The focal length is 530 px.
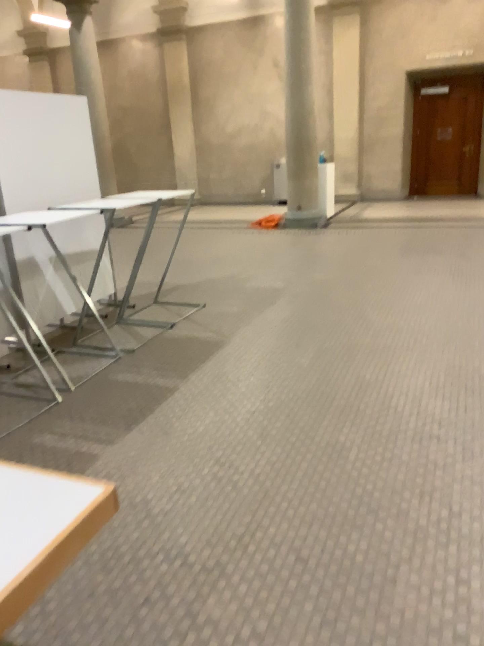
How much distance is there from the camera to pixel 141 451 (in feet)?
8.93

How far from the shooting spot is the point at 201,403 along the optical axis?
10.5 feet

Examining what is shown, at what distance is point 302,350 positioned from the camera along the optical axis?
3.94 m

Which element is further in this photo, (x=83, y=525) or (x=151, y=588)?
(x=151, y=588)

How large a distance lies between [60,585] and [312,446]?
1.31m

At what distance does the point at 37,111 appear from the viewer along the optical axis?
13.8 feet

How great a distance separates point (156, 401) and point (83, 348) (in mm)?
1186

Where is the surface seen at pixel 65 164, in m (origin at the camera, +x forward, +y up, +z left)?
(4.51, 1.29, 1.49)

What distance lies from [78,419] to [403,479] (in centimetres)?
182

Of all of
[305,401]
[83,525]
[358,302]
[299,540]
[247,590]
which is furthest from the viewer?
[358,302]

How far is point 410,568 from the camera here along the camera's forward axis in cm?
190

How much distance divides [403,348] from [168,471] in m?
2.05

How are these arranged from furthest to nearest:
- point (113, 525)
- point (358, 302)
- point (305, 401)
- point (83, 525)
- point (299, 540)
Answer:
point (358, 302), point (305, 401), point (113, 525), point (299, 540), point (83, 525)

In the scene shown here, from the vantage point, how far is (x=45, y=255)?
4.29m

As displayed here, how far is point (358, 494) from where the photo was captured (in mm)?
2316

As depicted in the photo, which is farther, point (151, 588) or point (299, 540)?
point (299, 540)

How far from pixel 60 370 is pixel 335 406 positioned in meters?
1.82

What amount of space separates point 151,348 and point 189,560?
2307 millimetres

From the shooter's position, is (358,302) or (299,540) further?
(358,302)

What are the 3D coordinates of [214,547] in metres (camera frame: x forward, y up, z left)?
(2.05, -0.89, 0.10)

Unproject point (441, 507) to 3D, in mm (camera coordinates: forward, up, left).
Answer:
(2186, -787, -824)

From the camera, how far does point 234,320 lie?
462cm

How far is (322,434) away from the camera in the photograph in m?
2.82
